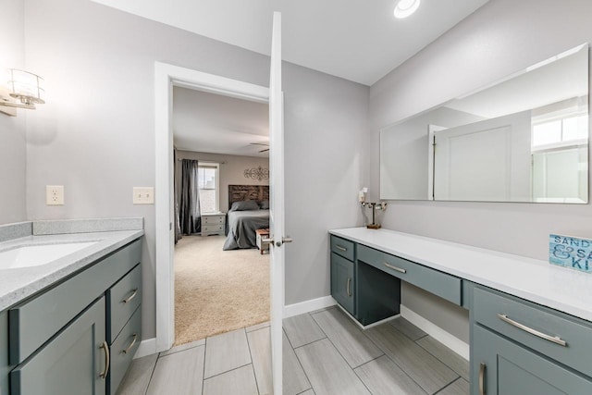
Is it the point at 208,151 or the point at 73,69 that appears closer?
the point at 73,69

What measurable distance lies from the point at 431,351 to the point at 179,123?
4.43 m

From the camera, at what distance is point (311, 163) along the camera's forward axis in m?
1.94

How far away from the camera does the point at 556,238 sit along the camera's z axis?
3.21 feet

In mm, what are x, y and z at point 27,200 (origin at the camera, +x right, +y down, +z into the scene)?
(-1624, 17, 1204)

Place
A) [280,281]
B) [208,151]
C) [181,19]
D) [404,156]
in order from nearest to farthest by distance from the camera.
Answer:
[280,281]
[181,19]
[404,156]
[208,151]

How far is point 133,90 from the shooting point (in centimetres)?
138

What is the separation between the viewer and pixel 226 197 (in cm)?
616

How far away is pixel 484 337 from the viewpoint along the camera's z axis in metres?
0.85

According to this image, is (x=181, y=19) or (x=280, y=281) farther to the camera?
(x=181, y=19)

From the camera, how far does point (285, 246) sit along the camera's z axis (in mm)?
1832

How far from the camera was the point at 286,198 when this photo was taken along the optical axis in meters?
1.84

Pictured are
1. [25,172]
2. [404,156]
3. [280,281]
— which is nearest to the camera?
[280,281]

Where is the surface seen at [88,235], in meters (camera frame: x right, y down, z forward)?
(-1.29, 0.24, 1.24)

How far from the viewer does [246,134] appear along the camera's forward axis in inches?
165

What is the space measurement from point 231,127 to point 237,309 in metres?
3.09

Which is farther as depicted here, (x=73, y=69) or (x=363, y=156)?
(x=363, y=156)

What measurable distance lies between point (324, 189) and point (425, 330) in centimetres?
145

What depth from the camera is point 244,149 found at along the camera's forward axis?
5.54 m

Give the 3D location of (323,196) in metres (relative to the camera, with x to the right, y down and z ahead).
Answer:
(0.27, -0.01, 1.99)

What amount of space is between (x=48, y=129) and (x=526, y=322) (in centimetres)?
257

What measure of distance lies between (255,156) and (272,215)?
5.64m

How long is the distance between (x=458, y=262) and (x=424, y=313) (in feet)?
2.83
